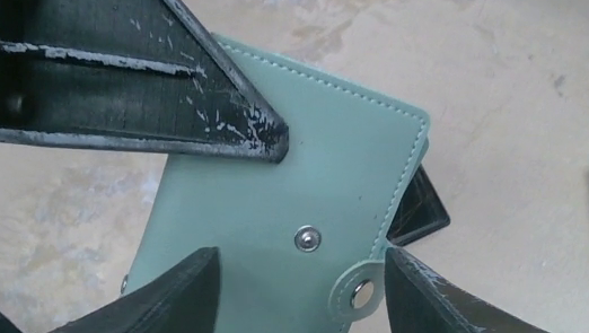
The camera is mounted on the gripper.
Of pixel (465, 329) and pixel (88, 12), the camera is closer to pixel (465, 329).
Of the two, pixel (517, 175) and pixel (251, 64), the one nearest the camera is pixel (251, 64).
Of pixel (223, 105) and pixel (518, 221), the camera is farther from pixel (518, 221).
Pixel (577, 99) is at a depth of 35cm.
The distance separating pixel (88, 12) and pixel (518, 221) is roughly 29cm.
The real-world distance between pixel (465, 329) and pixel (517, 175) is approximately 29cm.
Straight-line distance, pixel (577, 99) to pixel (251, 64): 29cm.
